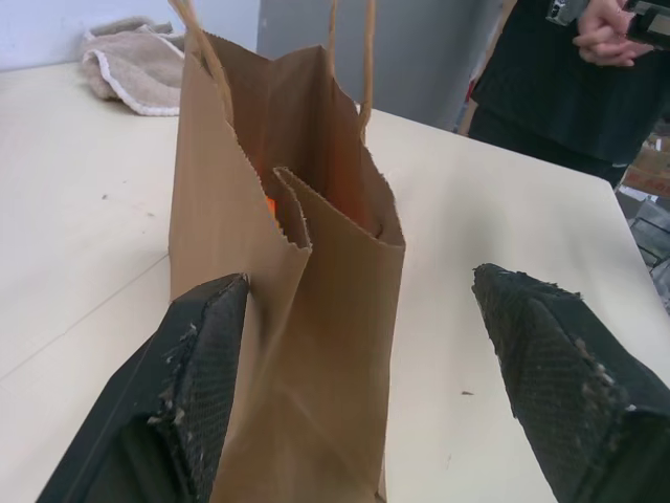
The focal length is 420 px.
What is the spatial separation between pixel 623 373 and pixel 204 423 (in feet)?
0.213

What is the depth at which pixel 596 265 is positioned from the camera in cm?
42.7

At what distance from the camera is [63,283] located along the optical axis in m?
0.263

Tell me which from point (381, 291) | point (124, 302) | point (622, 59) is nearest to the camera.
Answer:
point (381, 291)

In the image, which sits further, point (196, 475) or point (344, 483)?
point (344, 483)

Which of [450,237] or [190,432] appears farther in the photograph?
[450,237]

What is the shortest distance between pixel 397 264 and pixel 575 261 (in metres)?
0.401

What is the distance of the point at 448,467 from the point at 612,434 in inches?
6.47

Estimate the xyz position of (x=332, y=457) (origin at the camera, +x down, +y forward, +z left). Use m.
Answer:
(0.064, 0.128, 0.001)

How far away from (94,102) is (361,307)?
53.6cm

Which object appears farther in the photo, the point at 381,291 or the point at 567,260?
the point at 567,260

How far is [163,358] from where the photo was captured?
6.4cm

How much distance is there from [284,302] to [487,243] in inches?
14.19

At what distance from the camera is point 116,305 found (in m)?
0.259

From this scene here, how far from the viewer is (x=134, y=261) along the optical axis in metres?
0.293

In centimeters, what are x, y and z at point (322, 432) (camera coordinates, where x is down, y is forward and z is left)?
(5.4, 12.3, 0.4)

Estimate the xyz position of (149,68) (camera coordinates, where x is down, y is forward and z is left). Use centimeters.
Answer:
(-24.6, 55.1, 25.1)

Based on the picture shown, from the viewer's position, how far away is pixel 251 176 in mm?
103

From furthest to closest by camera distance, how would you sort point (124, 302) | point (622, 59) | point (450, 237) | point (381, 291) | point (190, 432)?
1. point (622, 59)
2. point (450, 237)
3. point (124, 302)
4. point (381, 291)
5. point (190, 432)

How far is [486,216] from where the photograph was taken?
0.462 m

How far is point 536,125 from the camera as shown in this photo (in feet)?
2.820

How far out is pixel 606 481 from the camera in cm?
6.2

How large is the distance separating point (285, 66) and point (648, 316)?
382 mm
